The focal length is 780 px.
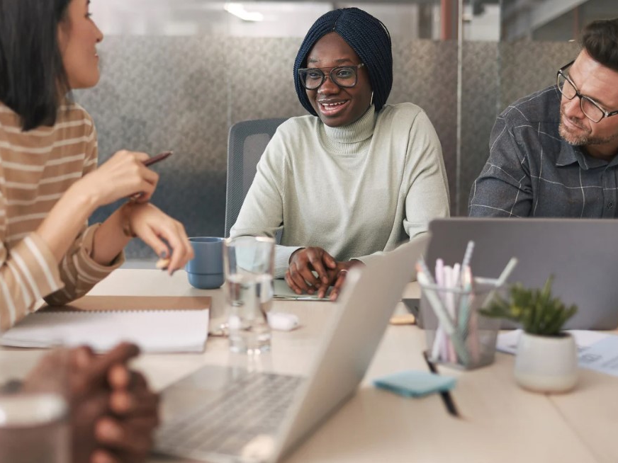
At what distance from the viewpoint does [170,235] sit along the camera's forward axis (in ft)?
4.44

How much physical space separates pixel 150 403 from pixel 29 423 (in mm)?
143

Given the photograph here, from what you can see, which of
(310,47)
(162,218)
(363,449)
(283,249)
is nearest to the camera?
(363,449)

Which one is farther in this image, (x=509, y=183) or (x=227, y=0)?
(x=227, y=0)

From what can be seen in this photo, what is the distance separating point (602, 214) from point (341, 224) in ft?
2.14

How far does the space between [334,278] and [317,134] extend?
707mm

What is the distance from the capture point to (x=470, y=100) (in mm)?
3917

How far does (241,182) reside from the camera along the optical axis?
218cm

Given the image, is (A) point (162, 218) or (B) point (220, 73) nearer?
(A) point (162, 218)

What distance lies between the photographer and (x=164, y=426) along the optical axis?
0.76 m

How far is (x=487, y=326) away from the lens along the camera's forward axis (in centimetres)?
106

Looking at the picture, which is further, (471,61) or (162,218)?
(471,61)

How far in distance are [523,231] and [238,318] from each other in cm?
45

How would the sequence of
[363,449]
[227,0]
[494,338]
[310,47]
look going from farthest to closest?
[227,0] → [310,47] → [494,338] → [363,449]

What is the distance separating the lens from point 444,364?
1.07 meters

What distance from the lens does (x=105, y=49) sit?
12.3 feet

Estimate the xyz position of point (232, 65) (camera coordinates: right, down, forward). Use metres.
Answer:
(-0.38, -0.82, 3.83)

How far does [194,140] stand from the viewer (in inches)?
152

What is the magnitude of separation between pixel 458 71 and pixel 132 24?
63.7 inches

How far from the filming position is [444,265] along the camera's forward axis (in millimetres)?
1180

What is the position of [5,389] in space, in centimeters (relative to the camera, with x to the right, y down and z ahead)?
(-23, 12, 57)

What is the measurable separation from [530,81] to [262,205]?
231 centimetres

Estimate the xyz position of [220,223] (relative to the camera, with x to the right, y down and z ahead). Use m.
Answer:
(-0.45, -0.04, 3.92)
